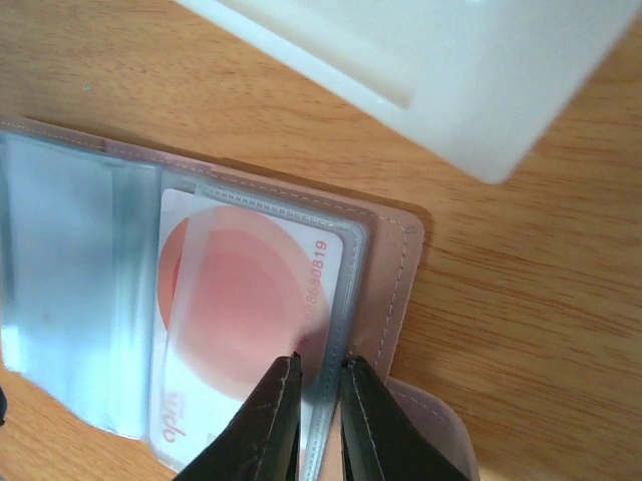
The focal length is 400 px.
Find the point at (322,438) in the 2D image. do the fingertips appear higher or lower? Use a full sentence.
In the 2D image, the fingertips appear higher than the point at (322,438).
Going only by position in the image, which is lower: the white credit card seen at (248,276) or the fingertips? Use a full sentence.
In the image, the fingertips appear lower than the white credit card seen at (248,276).
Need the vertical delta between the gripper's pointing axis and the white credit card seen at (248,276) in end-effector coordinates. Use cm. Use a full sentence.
The up/down move of the end effector in its own frame that lines it up with the white credit card is 2.0 centimetres up.
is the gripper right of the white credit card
Yes.
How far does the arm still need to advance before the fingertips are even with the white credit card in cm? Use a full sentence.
The forward distance from the fingertips along the tool axis to the white credit card is 1.4 centimetres.
